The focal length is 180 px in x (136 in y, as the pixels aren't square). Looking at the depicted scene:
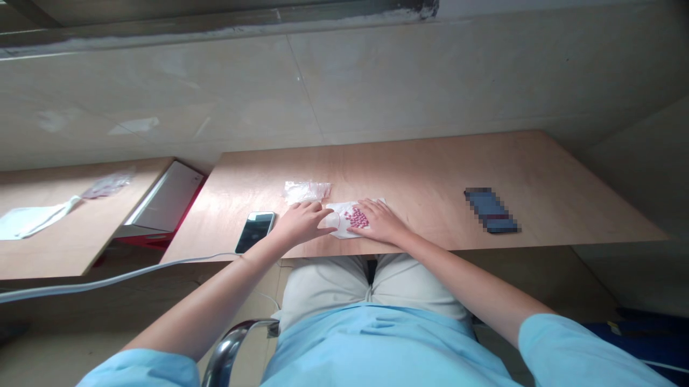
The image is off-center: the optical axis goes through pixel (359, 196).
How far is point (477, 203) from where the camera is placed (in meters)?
0.500

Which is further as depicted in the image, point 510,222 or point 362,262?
point 362,262

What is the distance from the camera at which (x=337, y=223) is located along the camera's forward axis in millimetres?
452

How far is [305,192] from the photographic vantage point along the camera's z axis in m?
0.521

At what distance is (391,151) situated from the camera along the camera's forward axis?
62.3 centimetres

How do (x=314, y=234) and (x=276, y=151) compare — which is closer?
(x=314, y=234)

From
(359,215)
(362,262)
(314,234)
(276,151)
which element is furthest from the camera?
(276,151)

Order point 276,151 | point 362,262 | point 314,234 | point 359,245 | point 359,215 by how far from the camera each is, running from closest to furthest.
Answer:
point 314,234, point 359,245, point 359,215, point 362,262, point 276,151

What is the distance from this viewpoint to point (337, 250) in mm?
437

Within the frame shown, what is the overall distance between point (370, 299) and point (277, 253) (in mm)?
247

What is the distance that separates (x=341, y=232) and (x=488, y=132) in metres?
0.706

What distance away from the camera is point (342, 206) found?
502 mm

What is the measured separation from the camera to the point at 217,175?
1.998 feet

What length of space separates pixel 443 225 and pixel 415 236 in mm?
120

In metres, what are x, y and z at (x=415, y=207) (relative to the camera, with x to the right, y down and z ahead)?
(0.157, 0.042, 0.489)

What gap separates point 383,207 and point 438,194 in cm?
17.5

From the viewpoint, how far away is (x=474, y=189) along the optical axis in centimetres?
50.9

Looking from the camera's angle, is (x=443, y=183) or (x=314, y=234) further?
(x=443, y=183)

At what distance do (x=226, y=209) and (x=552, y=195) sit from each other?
931 mm

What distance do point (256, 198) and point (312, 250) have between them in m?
0.281

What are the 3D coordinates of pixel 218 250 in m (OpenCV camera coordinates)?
(-0.358, 0.185, 0.445)

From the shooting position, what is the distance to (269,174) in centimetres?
59.9

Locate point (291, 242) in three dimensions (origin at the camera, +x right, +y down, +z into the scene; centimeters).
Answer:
(-13.0, 12.0, 34.0)
